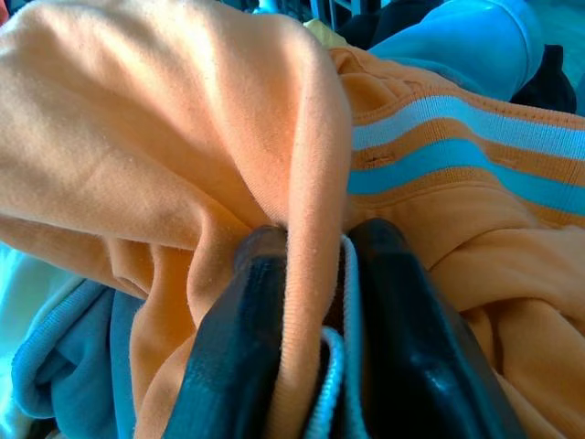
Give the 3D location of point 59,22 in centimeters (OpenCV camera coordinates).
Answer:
(-6.4, -5.2, 10.1)

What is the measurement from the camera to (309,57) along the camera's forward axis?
0.249ft

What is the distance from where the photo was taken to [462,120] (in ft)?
0.359

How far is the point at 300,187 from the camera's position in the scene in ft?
0.219

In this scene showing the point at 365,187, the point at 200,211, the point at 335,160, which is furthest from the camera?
the point at 365,187

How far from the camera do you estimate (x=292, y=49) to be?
3.14 inches

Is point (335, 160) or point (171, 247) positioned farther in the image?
point (171, 247)

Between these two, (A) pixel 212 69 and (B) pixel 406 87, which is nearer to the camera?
(A) pixel 212 69

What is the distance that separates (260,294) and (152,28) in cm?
7.6

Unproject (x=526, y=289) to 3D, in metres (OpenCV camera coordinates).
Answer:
(0.050, 0.016, 0.079)

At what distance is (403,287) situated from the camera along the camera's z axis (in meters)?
0.062

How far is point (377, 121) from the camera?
0.114 meters

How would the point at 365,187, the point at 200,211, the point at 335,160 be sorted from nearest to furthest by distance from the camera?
the point at 335,160 < the point at 200,211 < the point at 365,187

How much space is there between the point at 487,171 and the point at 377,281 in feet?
0.188

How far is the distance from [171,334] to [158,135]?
0.169 ft

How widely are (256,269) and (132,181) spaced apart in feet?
0.135

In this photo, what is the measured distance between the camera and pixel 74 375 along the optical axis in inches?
4.78

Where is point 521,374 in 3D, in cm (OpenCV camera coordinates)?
(4.6, 3.3, 7.4)

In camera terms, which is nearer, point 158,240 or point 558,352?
point 558,352

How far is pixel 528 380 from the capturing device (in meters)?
0.073

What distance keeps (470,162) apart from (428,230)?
0.023 m

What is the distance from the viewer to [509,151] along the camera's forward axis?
11.4 centimetres
